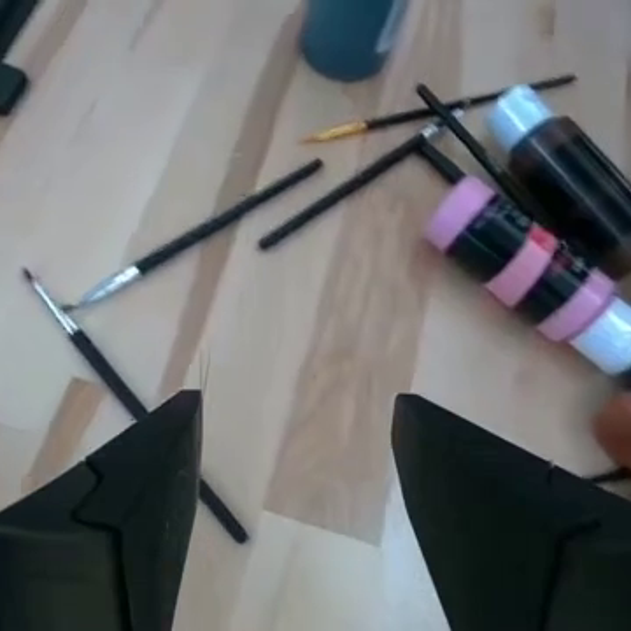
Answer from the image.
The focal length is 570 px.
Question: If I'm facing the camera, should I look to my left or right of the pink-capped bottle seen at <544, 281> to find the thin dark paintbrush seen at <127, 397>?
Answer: right

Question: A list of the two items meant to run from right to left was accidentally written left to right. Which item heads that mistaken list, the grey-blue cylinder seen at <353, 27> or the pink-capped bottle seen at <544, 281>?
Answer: the grey-blue cylinder

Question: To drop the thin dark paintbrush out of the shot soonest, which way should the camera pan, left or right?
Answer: right

